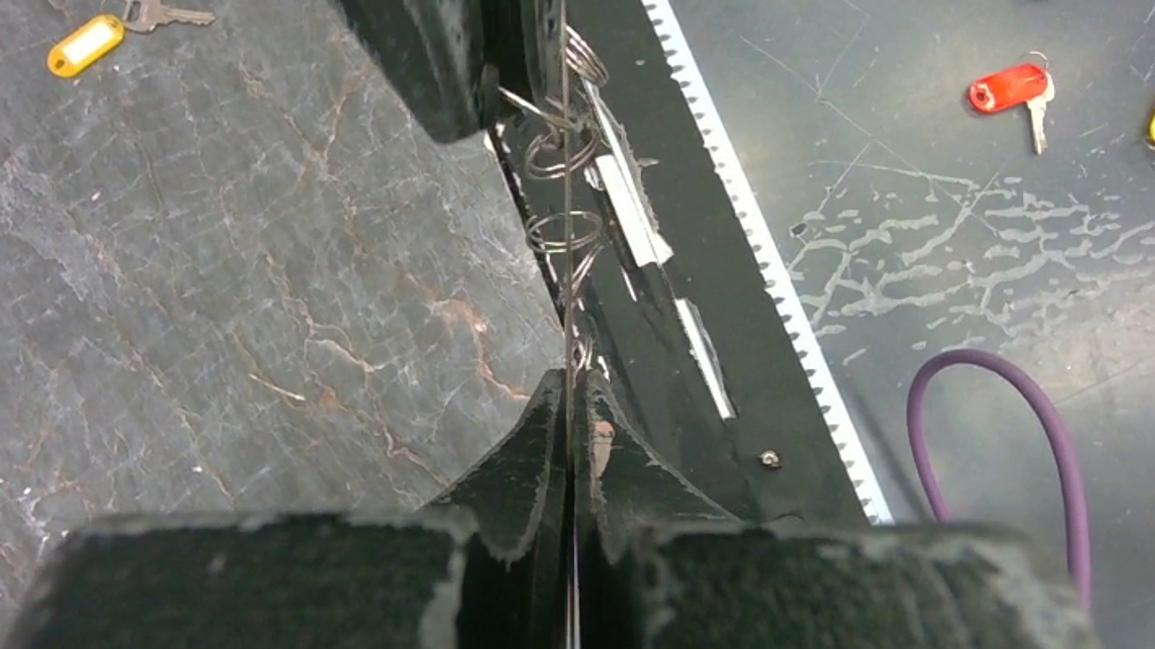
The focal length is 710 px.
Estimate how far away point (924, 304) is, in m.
0.40
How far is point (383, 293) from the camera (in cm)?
39.6
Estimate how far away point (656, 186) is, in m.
0.41
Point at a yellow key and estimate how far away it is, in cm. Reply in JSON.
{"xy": [90, 43], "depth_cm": 41.3}
